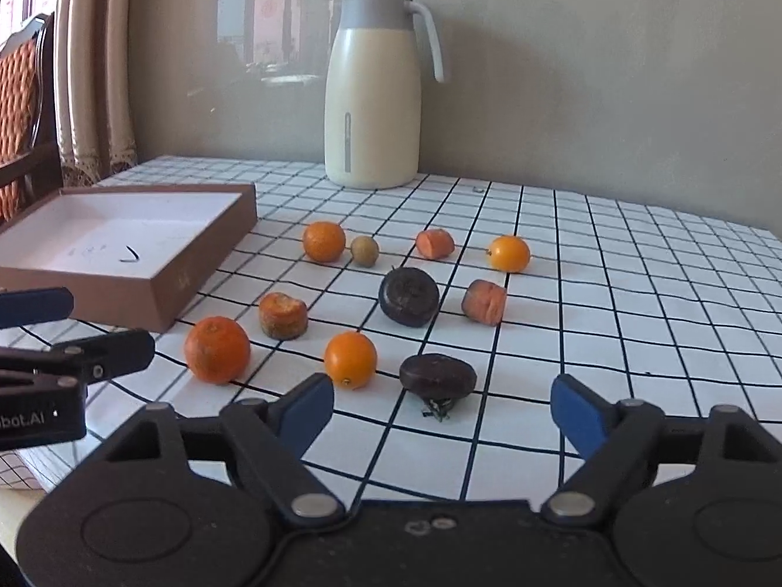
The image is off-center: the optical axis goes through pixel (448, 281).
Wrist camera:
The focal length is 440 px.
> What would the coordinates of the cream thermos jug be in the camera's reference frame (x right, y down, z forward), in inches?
(-3.5, -9.6, 19.7)
